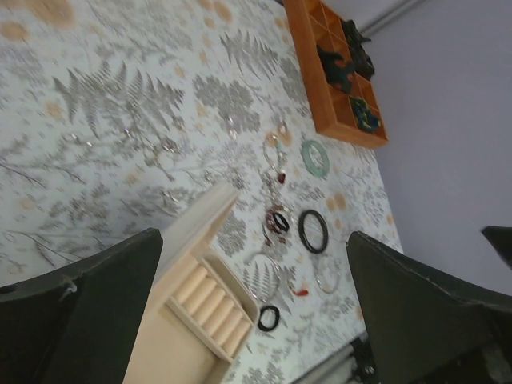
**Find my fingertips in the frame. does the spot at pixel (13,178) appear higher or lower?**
Higher.

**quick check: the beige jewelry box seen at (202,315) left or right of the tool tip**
Left!

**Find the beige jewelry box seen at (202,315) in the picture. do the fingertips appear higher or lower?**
Higher.

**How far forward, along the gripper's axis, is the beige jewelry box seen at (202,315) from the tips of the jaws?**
Approx. 1.1 in.

